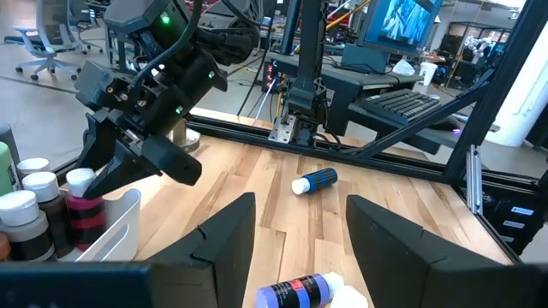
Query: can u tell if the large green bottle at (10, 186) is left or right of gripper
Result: left
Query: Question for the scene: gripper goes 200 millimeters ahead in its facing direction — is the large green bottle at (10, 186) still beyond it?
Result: no
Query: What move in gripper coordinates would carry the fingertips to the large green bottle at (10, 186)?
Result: 264 millimeters to the left; 61 millimeters down; 139 millimeters forward
